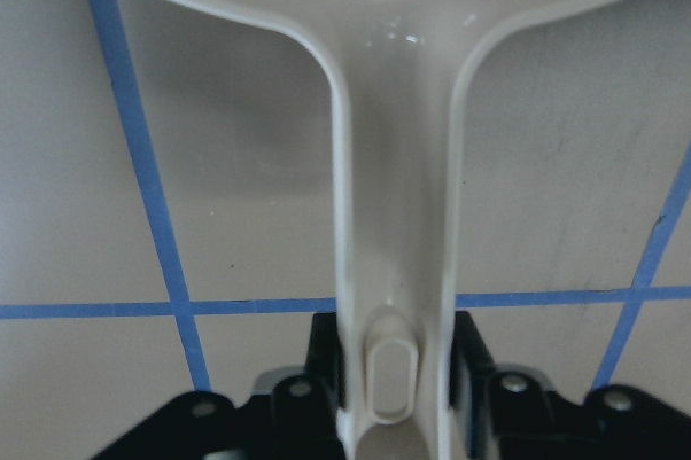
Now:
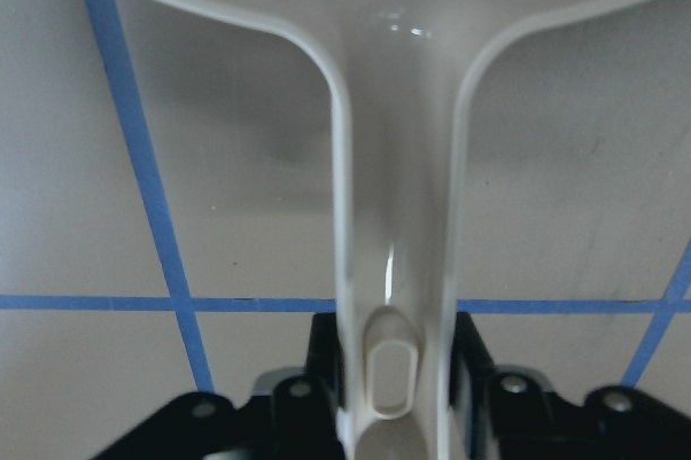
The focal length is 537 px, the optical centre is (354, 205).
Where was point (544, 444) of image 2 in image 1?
on the gripper
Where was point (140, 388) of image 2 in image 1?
[140, 394]
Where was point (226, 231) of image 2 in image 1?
[224, 235]
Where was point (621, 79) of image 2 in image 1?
[579, 84]
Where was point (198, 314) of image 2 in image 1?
[197, 318]
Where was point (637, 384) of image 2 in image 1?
[615, 373]
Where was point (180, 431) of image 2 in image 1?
on the gripper
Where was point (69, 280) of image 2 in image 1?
[73, 288]
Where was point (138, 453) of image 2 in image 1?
on the gripper
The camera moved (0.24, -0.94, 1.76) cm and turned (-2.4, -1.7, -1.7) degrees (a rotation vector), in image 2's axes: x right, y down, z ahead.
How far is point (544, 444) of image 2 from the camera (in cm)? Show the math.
In image 1: it moves with the camera, so can't triangulate
Depth: about 8.3 cm
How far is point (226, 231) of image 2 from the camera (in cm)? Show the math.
In image 1: (224, 235)
Lens distortion: small
With the camera's turn undone = (224, 235) rotated by (2.4, 1.7, 1.7) degrees = (240, 209)
Disparity in y = 209 - 231 = -22 px
Pixels from centre = 209 - 205 = 4 px
Depth = (focal length * move down - pixels from centre * move ahead) / disparity = (537 * (-0.94) - 4 * 1.76) / (-22) = (-504.78 - 7.04) / (-22) = -511.82 / (-22) = 23.3 cm
